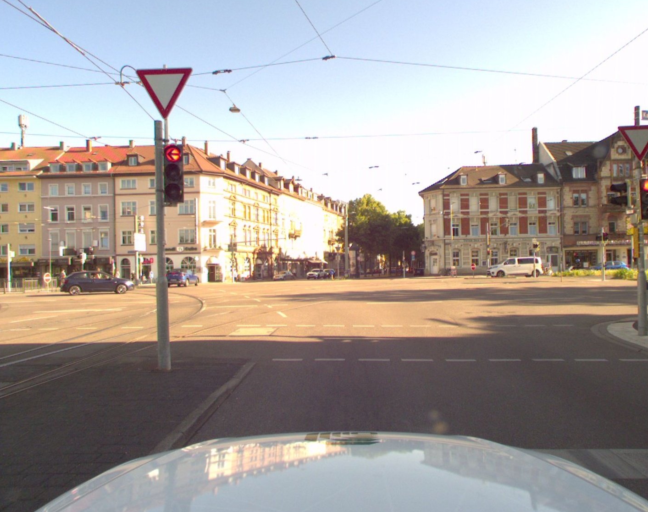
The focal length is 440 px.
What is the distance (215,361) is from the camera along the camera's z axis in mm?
6790

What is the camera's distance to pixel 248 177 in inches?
2772

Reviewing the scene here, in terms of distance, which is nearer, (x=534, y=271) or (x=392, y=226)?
(x=534, y=271)

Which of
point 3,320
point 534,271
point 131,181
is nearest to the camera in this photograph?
point 3,320

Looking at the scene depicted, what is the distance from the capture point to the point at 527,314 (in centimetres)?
1268

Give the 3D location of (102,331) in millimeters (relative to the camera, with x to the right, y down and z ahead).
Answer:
(-5065, 1723, 10334)

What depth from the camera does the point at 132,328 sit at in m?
10.8

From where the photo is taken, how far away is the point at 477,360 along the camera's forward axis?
6.86 metres

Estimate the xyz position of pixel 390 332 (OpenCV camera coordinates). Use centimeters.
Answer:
(146, 165, 970)

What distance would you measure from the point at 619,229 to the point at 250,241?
4703 centimetres

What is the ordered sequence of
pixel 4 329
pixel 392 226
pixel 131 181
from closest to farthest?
1. pixel 4 329
2. pixel 131 181
3. pixel 392 226

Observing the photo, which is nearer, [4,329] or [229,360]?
[229,360]

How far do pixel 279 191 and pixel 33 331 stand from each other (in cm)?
6678

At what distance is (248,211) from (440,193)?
2851 cm

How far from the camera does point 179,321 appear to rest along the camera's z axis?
1210 cm

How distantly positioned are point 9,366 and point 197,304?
10.9 metres

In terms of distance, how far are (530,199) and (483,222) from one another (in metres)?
6.85

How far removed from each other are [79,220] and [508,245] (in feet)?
184

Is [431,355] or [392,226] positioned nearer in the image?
[431,355]

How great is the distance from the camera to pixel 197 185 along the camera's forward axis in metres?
58.7

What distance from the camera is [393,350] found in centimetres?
762

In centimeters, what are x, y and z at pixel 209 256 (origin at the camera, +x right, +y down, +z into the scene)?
(-1495, 9, 5879)

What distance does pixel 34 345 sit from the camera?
8.65m
